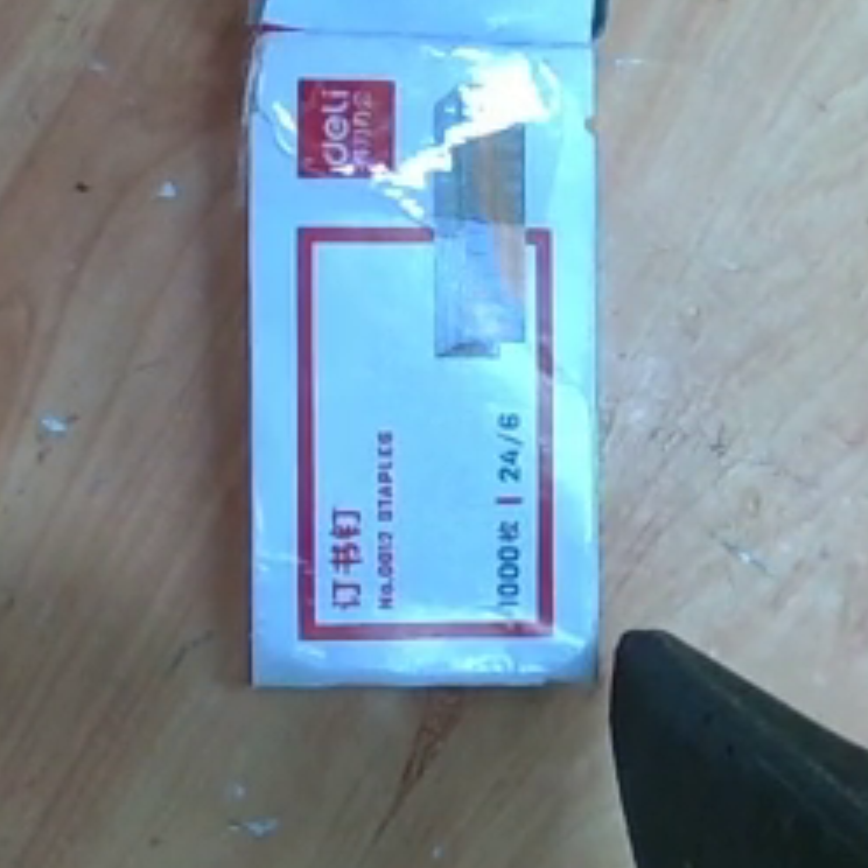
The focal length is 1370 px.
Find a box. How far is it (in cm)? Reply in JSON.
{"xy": [425, 152], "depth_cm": 14.2}
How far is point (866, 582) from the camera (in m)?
0.16
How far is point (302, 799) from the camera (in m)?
0.16
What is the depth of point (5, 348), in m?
0.15
